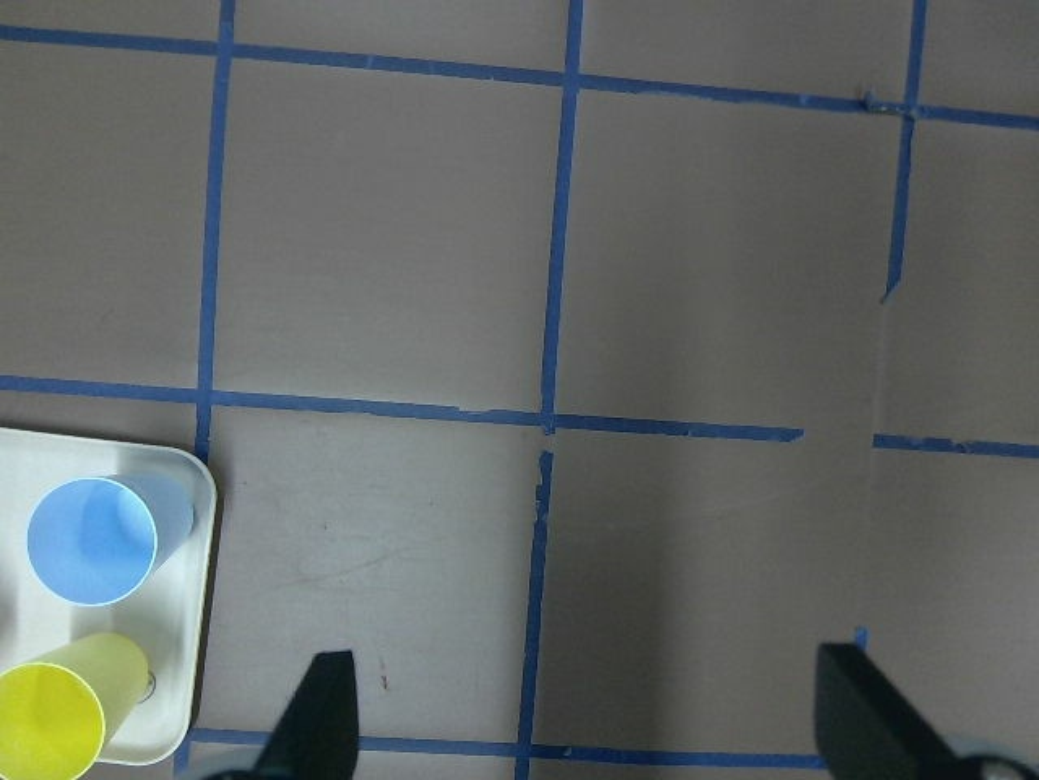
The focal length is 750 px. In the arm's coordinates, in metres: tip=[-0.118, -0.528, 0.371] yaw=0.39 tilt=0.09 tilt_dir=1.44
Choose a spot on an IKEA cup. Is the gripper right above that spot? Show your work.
IKEA cup: pixel (103, 532)
Going straight down, the gripper lands at: (518, 458)
Gap right in the image ~ -0.262 m
Gap up in the image ~ -0.037 m
Image right, in the arm's axes = (cos(yaw), sin(yaw)) = (cos(0.39), sin(0.39)) = (0.925, 0.380)
Image up, in the arm's axes = (-sin(yaw), cos(yaw)) = (-0.380, 0.925)
Move = gap right * image right + gap up * image up = -0.262 * (0.925, 0.380) + (-0.037) * (-0.380, 0.925) = (-0.228, -0.134) m
Target = tip + move = (-0.118, -0.528) + (-0.228, -0.134) = (-0.346, -0.662) m
Distance to move = sqrt((-0.228)**2 + (-0.134)**2) = 0.264 m
Lined up (within 0.02 m)? 0.264 >= 0.02, so no
